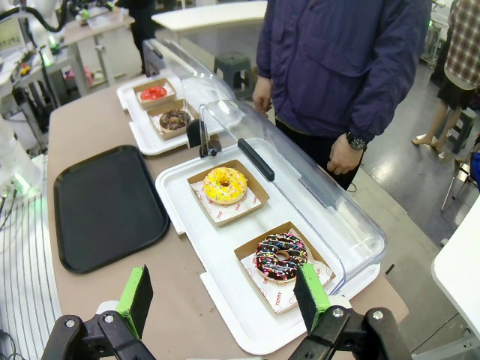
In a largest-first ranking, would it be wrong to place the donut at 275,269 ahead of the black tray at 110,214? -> Yes
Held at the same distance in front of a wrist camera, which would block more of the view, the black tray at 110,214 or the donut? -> The black tray
